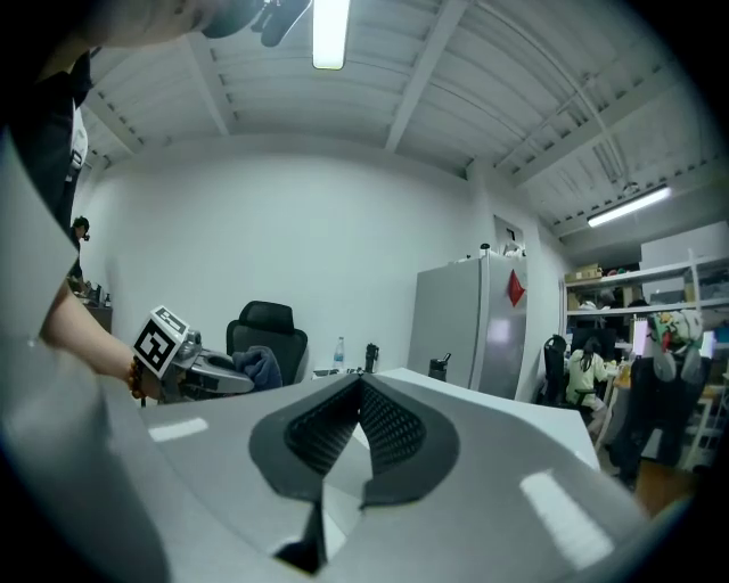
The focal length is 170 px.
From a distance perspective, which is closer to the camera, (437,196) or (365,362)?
(365,362)

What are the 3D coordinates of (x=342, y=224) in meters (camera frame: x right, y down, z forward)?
(-0.159, -0.480, 1.229)

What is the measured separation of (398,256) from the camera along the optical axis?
1.284 metres

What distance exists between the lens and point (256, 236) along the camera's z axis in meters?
1.100

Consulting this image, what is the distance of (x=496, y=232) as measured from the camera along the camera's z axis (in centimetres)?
124.7

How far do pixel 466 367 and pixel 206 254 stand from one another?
179.4cm

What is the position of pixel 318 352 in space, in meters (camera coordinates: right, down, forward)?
(-0.307, 0.429, 1.106)

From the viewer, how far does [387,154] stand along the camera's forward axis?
4.553 ft

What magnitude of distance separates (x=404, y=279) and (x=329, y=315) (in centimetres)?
61.3

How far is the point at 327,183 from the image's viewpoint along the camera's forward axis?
124.0cm

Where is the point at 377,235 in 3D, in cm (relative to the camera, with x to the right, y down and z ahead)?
(10.6, -41.3, 127.2)

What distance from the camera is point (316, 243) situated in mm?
1179

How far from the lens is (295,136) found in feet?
4.067

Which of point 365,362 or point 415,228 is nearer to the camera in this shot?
point 365,362

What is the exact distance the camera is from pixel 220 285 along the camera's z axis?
101.4 centimetres

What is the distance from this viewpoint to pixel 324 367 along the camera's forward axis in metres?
1.103

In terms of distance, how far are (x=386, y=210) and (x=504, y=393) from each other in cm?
147.3

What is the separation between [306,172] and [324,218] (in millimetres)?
466

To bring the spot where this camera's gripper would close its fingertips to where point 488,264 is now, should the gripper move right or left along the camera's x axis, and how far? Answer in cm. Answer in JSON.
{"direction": "right", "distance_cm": 57.3}

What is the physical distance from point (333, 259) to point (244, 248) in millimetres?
656

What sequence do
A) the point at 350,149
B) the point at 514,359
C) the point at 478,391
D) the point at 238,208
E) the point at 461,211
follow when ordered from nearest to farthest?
1. the point at 478,391
2. the point at 514,359
3. the point at 238,208
4. the point at 350,149
5. the point at 461,211

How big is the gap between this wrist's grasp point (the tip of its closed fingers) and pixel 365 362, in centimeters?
114.8

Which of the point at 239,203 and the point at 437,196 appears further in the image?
the point at 437,196

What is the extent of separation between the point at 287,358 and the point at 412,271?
1.069 metres

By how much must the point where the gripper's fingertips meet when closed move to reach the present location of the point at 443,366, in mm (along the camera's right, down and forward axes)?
(315, 243, 489)

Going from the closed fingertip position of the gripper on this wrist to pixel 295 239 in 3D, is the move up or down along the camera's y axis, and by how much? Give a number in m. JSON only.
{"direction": "up", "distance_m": 0.407}

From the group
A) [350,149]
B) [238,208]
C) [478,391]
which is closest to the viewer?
[478,391]
